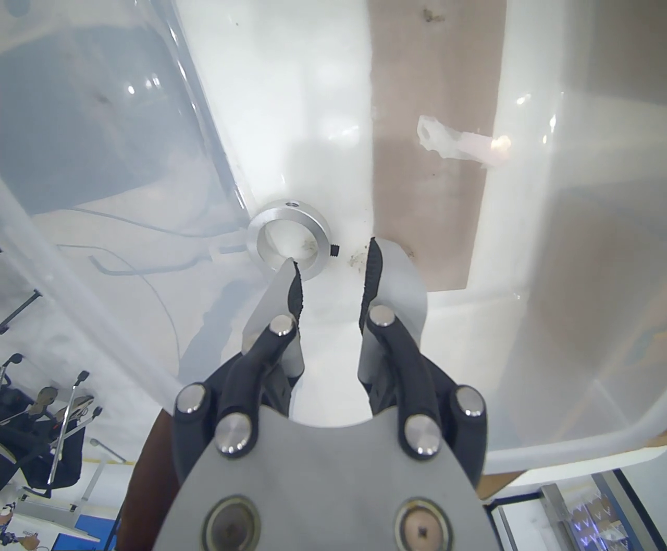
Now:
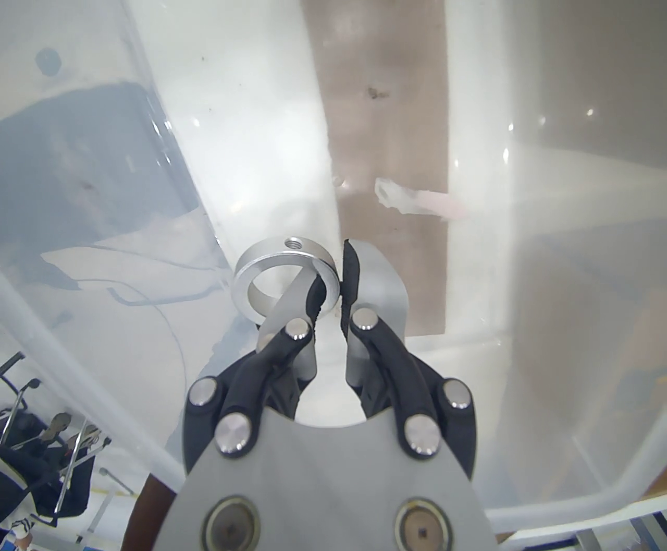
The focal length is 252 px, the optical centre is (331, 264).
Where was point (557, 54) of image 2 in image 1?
[609, 0]
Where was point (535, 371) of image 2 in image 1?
[558, 321]
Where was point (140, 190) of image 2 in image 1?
[156, 117]
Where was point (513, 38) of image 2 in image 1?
out of view
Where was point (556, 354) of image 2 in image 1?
[585, 302]
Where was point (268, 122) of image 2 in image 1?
[305, 43]
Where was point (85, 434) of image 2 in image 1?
[73, 407]
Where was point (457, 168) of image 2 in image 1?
[505, 110]
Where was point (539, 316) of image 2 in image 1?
[567, 268]
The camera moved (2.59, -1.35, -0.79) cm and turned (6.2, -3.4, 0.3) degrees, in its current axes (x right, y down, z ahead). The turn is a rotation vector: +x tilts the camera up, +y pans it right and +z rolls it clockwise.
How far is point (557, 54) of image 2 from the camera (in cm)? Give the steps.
Match in image 1: (609, 0)
Lens distortion: too large to triangulate
Depth: about 9.6 cm
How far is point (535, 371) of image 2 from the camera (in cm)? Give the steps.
Match in image 1: (558, 321)
Lens distortion: too large to triangulate
Depth: about 13.7 cm
